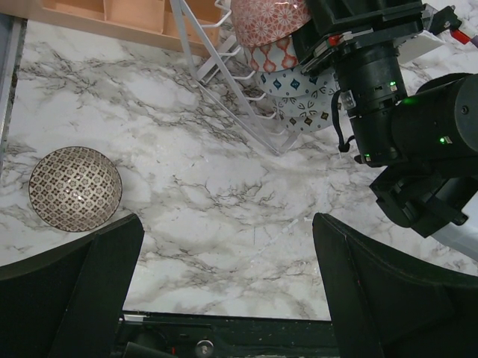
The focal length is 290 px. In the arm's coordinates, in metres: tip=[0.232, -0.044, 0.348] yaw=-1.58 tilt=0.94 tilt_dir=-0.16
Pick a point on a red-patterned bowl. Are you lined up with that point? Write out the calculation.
Red-patterned bowl: pixel (261, 22)
Spot straight below the gripper: (193, 204)
Error right in the image ~ 0.054 m
Error up in the image ~ 0.184 m
Image right, in the arm's axes = (cos(yaw), sin(yaw)) = (cos(-1.58), sin(-1.58)) = (-0.009, -1.000)
Image up, in the arm's axes = (-sin(yaw), cos(yaw)) = (1.000, -0.009)
Move = error right * image right + error up * image up = 0.054 * (-0.009, -1.000) + 0.184 * (1.000, -0.009) = (0.184, -0.056) m
New position = tip + move = (0.232, -0.044) + (0.184, -0.056) = (0.416, -0.100) m
Distance to move = sqrt(0.184**2 + (-0.056)**2) = 0.192 m
Lined up (within 0.02 m)? 0.192 >= 0.02, so no
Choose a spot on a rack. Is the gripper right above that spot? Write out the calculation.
Rack: pixel (279, 141)
Spot straight below the gripper: (193, 204)
Error right in the image ~ 0.147 m
Error up in the image ~ 0.108 m
Image right, in the arm's axes = (cos(yaw), sin(yaw)) = (cos(-1.58), sin(-1.58)) = (-0.009, -1.000)
Image up, in the arm's axes = (-sin(yaw), cos(yaw)) = (1.000, -0.009)
Move = error right * image right + error up * image up = 0.147 * (-0.009, -1.000) + 0.108 * (1.000, -0.009) = (0.107, -0.148) m
New position = tip + move = (0.232, -0.044) + (0.107, -0.148) = (0.339, -0.192) m
Distance to move = sqrt(0.107**2 + (-0.148)**2) = 0.183 m
Lined up (within 0.02 m)? 0.183 >= 0.02, so no
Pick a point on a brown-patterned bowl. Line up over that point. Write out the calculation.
Brown-patterned bowl: pixel (75, 188)
Spot straight below the gripper: (193, 204)
Error right in the image ~ -0.166 m
Error up in the image ~ 0.024 m
Image right, in the arm's axes = (cos(yaw), sin(yaw)) = (cos(-1.58), sin(-1.58)) = (-0.009, -1.000)
Image up, in the arm's axes = (-sin(yaw), cos(yaw)) = (1.000, -0.009)
Move = error right * image right + error up * image up = -0.166 * (-0.009, -1.000) + 0.024 * (1.000, -0.009) = (0.025, 0.166) m
New position = tip + move = (0.232, -0.044) + (0.025, 0.166) = (0.257, 0.122) m
Distance to move = sqrt(0.025**2 + 0.166**2) = 0.168 m
Lined up before the move (within 0.02 m)? 0.168 >= 0.02, so no
